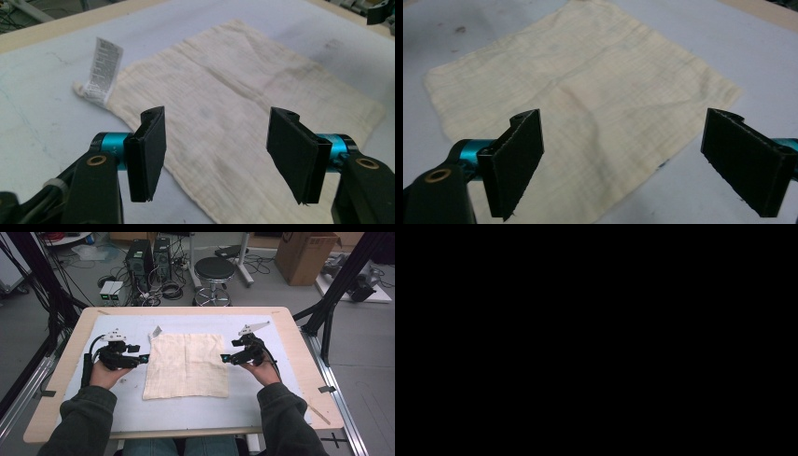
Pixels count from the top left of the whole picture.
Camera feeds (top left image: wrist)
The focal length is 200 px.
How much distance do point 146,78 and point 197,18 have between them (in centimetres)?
18.8

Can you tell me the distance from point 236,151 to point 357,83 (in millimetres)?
257

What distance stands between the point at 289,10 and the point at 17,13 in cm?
170.0

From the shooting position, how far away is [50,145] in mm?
196

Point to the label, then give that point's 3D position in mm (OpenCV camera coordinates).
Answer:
(103, 70), at (-110, -49, 236)

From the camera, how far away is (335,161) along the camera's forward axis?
0.07m

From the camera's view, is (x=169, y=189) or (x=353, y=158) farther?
(x=169, y=189)

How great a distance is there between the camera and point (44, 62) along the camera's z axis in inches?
10.25

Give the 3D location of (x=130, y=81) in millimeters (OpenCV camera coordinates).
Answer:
(-87, -39, 260)

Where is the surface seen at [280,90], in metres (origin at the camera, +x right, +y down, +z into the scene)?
(0.117, -0.030, 0.288)

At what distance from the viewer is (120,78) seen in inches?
10.24

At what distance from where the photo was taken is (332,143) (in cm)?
7.5

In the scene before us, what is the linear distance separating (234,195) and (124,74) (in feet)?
0.66

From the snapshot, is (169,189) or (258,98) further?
(258,98)

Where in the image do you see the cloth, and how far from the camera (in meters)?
[233,87], 0.279 meters

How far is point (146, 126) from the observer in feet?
0.27

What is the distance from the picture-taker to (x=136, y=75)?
269 mm

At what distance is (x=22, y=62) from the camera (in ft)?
0.84

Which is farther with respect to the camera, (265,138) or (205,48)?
(205,48)
